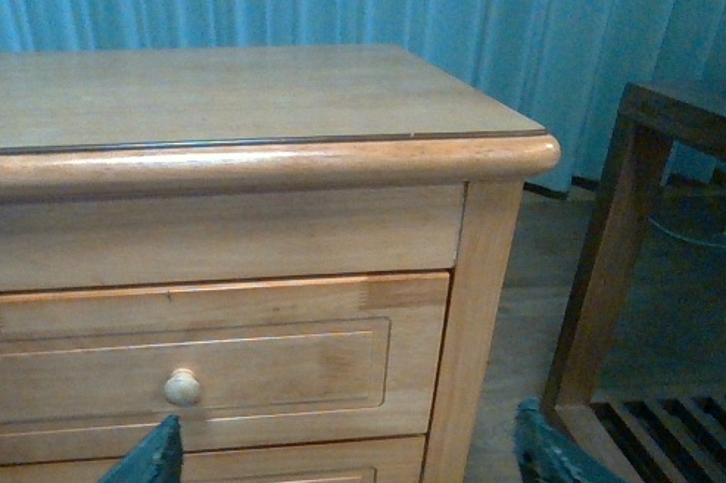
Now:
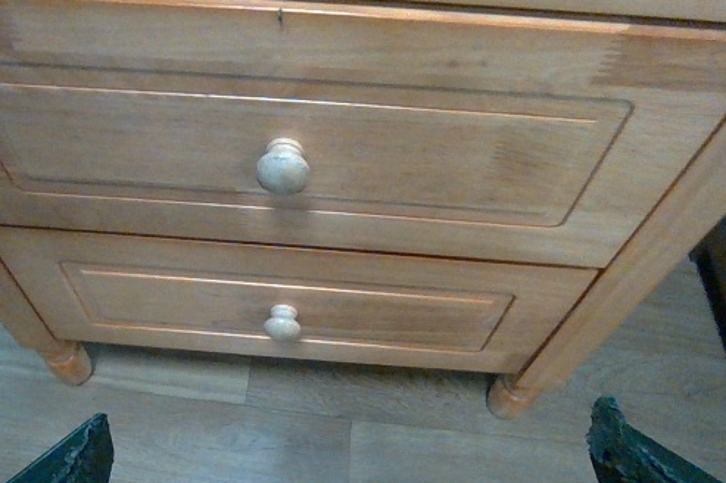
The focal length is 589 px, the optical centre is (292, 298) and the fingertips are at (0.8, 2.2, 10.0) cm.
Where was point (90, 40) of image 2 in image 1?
[51, 321]
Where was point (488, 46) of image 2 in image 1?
[291, 297]
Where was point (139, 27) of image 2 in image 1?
[83, 310]
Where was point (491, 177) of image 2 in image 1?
[322, 376]
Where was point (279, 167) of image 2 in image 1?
[178, 385]
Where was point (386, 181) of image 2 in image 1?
[255, 390]
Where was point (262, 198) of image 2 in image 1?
[171, 414]
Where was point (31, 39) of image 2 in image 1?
[13, 324]
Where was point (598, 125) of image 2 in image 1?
[375, 333]
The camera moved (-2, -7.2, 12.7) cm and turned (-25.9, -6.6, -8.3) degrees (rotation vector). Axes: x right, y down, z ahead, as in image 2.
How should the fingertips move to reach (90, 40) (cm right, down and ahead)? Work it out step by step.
In image 1: (51, 321)
Lens distortion: small
Without the rotation = (51, 321) rotated by (25.9, 6.6, 8.3) degrees = (127, 11)
Shift in x = 127 - 90 = 37 px
Pixels from centre = 127 - 292 = -165 px
Depth = (focal length * move right - pixels from centre * move ahead) / shift = (589 * (-2) - (-165) * 12.7) / 37 = (-1178 - (-2095.5)) / 37 = 917.5 / 37 = 24.8 cm
Right of the camera = (x - centre x) * depth / focal length = (90 - 292) * 24.8 / 589 = -8.5 cm
Down from the camera = (y - centre y) * depth / focal length = (40 - 298) * 24.8 / 589 = -10.9 cm
Offset = (right, down, depth) - fingertips = (-8.5, -10.9, 24.8) - (0.8, 2.2, 10.0) = (-9.3, -13.1, 14.8) cm
If I closed now, would that point be between the fingertips? no
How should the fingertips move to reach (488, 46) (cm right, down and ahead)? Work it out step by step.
In image 1: (291, 297)
Lens distortion: small
Without the rotation = (291, 297) rotated by (25.9, 6.6, 8.3) degrees = (385, 16)
Shift in x = 385 - 488 = -103 px
Pixels from centre = 385 - 292 = 93 px
Depth = (focal length * move right - pixels from centre * move ahead) / shift = (589 * (-2) - 93 * 12.7) / (-103) = (-1178 - 1181.1) / (-103) = -2359.1 / (-103) = 22.9 cm
Right of the camera = (x - centre x) * depth / focal length = (488 - 292) * 22.9 / 589 = 7.6 cm
Down from the camera = (y - centre y) * depth / focal length = (46 - 298) * 22.9 / 589 = -9.8 cm
Offset = (right, down, depth) - fingertips = (7.6, -9.8, 22.9) - (0.8, 2.2, 10.0) = (6.8, -12.0, 12.9) cm
If I closed now, would that point be between the fingertips? no
